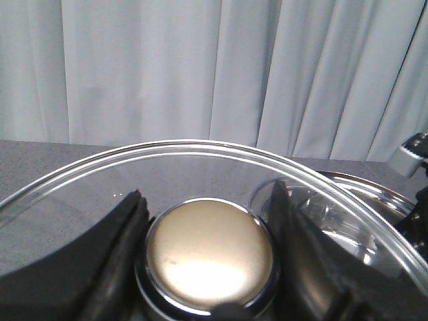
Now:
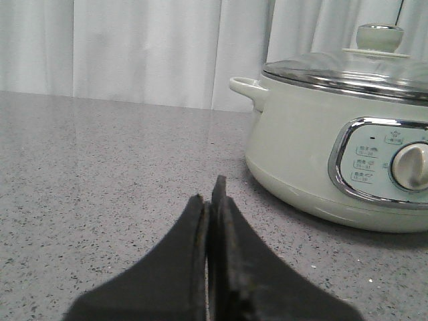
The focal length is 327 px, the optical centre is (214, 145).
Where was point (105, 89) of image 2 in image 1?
[101, 136]
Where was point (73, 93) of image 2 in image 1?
[69, 140]
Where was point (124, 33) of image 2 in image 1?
[118, 84]
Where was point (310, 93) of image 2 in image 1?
hidden
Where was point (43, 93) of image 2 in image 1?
[40, 140]
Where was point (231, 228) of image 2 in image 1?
on the gripper
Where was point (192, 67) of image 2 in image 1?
[188, 115]
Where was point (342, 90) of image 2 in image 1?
hidden
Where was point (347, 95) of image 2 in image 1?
hidden
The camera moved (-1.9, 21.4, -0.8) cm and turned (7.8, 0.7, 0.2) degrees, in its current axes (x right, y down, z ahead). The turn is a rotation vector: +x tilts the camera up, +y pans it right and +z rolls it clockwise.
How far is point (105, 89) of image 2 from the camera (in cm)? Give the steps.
Same point in image 1: (101, 136)
Lens distortion: small
Without the rotation = (101, 136) rotated by (-7.8, -0.7, -0.2) degrees = (96, 181)
Parallax in y = 181 - 89 = 92 px
Pixels from centre = 181 - 145 = 36 px
Depth = (focal length × move down - pixels from centre × move ahead) / parallax = (327 × 21.4 - 36 × (-0.8)) / 92 = (6997.8 - (-28.8)) / 92 = 7026.6 / 92 = 76.4 cm
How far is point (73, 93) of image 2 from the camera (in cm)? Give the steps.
Same point in image 1: (69, 140)
Lens distortion: small
Without the rotation = (69, 140) rotated by (-7.8, -0.7, -0.2) degrees = (63, 185)
Parallax in y = 185 - 93 = 92 px
Pixels from centre = 185 - 145 = 40 px
Depth = (focal length × move down - pixels from centre × move ahead) / parallax = (327 × 21.4 - 40 × (-0.8)) / 92 = (6997.8 - (-32)) / 92 = 7029.8 / 92 = 76.4 cm
